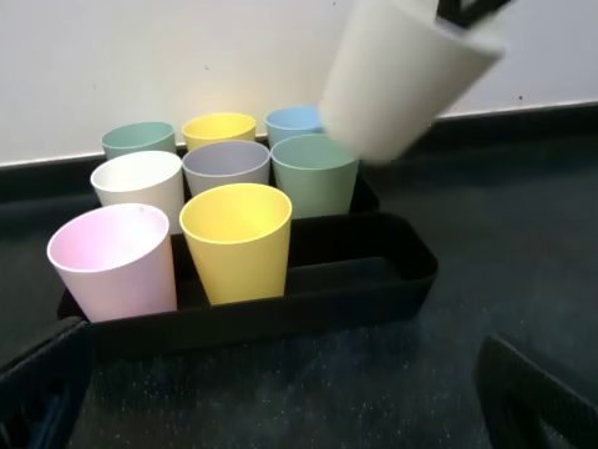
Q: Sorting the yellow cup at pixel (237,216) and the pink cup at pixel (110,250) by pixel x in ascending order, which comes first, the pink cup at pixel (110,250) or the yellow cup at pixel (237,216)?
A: The pink cup.
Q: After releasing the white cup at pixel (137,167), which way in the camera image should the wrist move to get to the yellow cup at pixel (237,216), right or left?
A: Right.
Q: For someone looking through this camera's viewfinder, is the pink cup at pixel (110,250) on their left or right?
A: Left.
